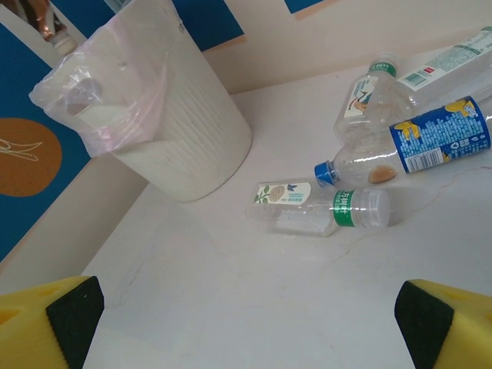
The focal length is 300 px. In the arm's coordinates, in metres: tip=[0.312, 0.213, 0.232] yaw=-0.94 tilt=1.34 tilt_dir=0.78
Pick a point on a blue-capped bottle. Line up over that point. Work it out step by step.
Blue-capped bottle: at (451, 132)
Spot straight below the gripper: below the picture
Gap right in the picture: about 0.127 m
Gap up in the picture: about 0.201 m
Picture right, in the arm's axes = (cos(yaw), sin(yaw)) = (cos(-0.94), sin(-0.94)) = (0.590, -0.808)
Picture up, in the arm's axes = (-sin(yaw), cos(yaw)) = (0.808, 0.590)
Move = gap right * picture right + gap up * picture up = 0.127 * (0.590, -0.808) + 0.201 * (0.808, 0.590) = (0.237, 0.016) m
New position = tip + move = (0.312, 0.213) + (0.237, 0.016) = (0.549, 0.229) m
Distance to move = sqrt(0.237^2 + 0.016^2) = 0.238 m
Lined up before the move (within 0.02 m)? 0.238 >= 0.02, so no
